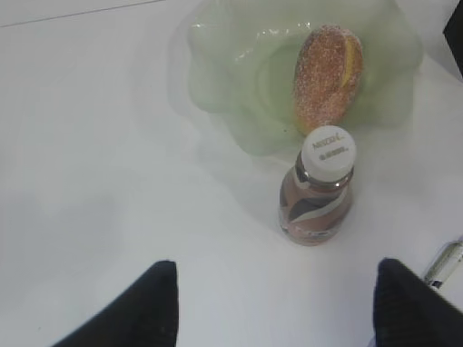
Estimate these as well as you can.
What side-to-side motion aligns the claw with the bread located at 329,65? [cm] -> right 4.9
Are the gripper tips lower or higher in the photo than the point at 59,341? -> Higher
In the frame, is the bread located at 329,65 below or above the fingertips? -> Above
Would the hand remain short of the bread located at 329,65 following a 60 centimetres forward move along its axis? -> Nope
